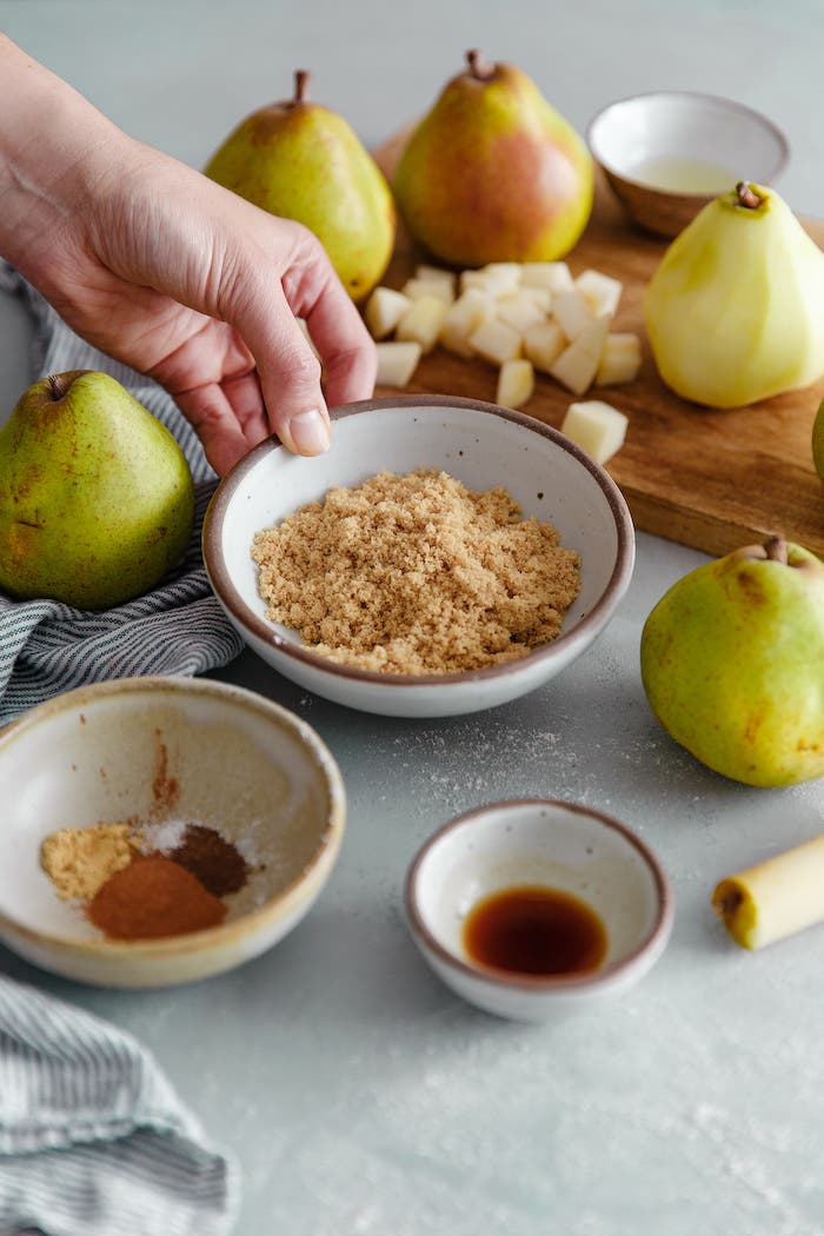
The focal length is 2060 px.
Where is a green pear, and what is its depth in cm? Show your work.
Position in the image: (314, 181)
Edges: (250, 115), (389, 264)
Apparent size = sqrt((389 - 250)^2 + (264 - 115)^2) = 204 px
Actual size ≈ 7.7 cm
Depth = focal length * actual size / apparent size = 2060 * 7.7 / 204 = 77.8 cm
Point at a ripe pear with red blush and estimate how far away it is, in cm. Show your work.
Position in the image: (494, 172)
Edges: (467, 53), (522, 261)
Apparent size = sqrt((522 - 467)^2 + (261 - 53)^2) = 215 px
Actual size ≈ 8.5 cm
Depth = focal length * actual size / apparent size = 2060 * 8.5 / 215 = 81.4 cm
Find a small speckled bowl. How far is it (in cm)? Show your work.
Position in the image: (477, 466)
Edges: (206, 547), (629, 525)
Apparent size = sqrt((629 - 206)^2 + (547 - 525)^2) = 424 px
Actual size ≈ 13.8 cm
Depth = focal length * actual size / apparent size = 2060 * 13.8 / 424 = 67.0 cm
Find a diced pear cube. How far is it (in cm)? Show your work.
Position in the image: (582, 356)
Edges: (565, 386), (606, 314)
Apparent size = sqrt((606 - 565)^2 + (386 - 314)^2) = 83 px
Actual size ≈ 3.1 cm
Depth = focal length * actual size / apparent size = 2060 * 3.1 / 83 = 76.9 cm
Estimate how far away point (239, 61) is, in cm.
105.9
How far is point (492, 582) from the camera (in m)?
0.65
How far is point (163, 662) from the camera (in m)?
0.65
